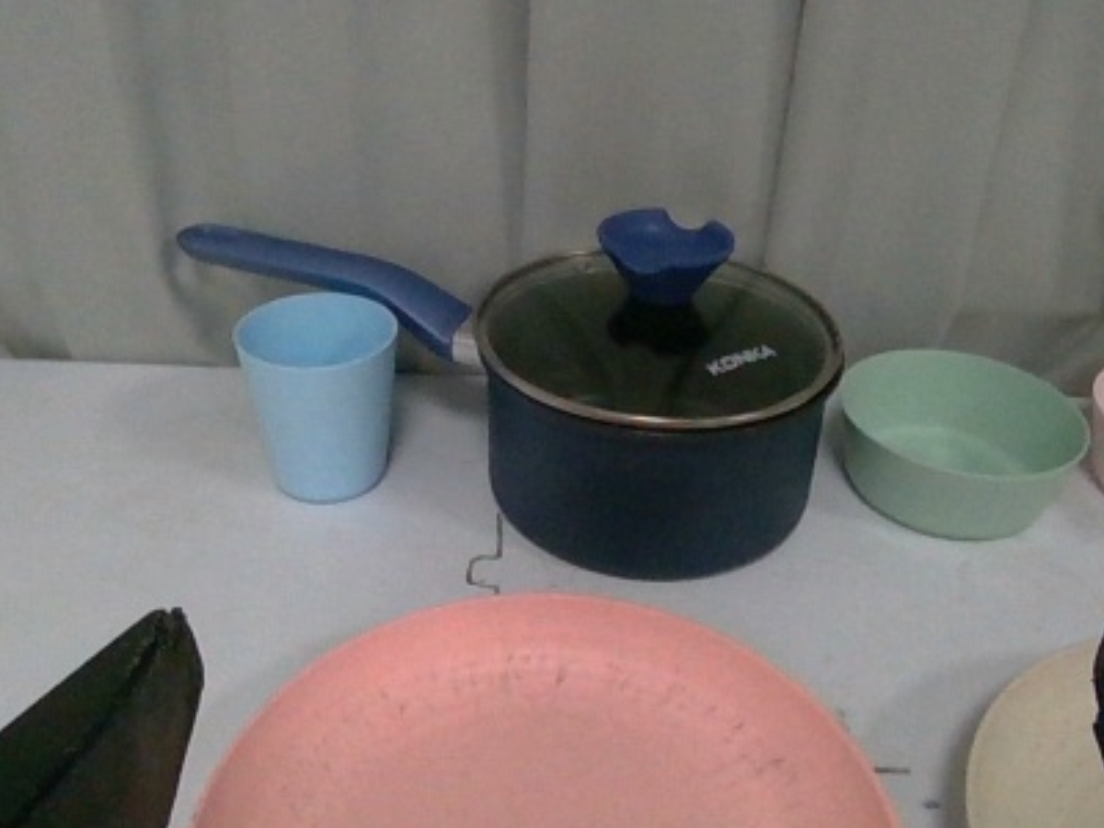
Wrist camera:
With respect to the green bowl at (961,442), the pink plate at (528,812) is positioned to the left in the frame.
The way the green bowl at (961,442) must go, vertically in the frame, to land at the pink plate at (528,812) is down.
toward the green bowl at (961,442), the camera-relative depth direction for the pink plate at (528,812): farther
